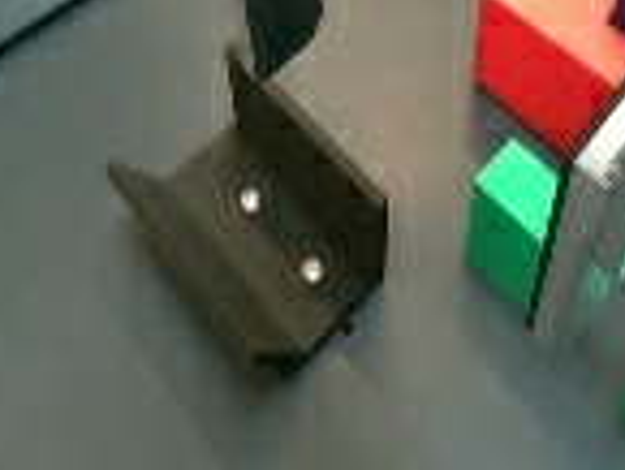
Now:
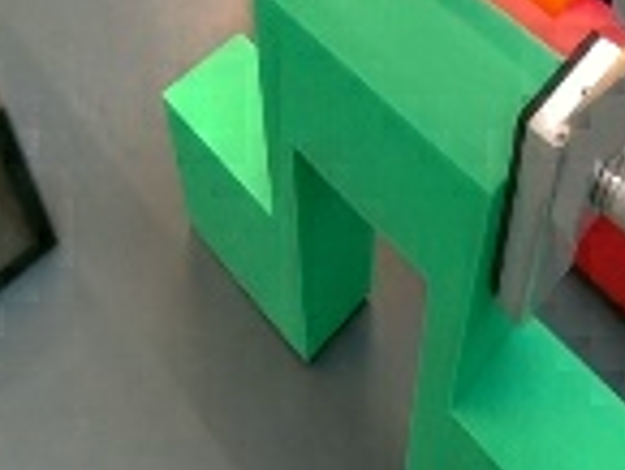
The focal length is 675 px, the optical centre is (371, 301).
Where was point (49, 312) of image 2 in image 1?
[390, 320]
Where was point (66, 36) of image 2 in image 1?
[359, 139]
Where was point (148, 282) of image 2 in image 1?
[447, 300]
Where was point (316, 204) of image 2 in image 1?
hidden
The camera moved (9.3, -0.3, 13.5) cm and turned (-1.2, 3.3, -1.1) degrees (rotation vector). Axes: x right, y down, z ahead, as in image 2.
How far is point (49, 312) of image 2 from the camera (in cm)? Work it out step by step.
Match in image 1: (390, 320)
Lens distortion: small
With the camera's turn undone = (390, 320) rotated by (1.2, -3.3, 1.1) degrees = (351, 306)
Disparity in x = 351 - 49 = 302 px
Pixels from centre = 351 - 371 = -20 px
Depth = (focal length * move right - pixels from centre * move ahead) / disparity = (675 * 9.3 - (-20) * 13.5) / 302 = (6277.5 - (-270)) / 302 = 6547.5 / 302 = 21.7 cm
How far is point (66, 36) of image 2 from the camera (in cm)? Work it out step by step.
Match in image 1: (359, 139)
Lens distortion: small, but non-square pixels can throw off triangulation
Estimated depth: about 26.9 cm
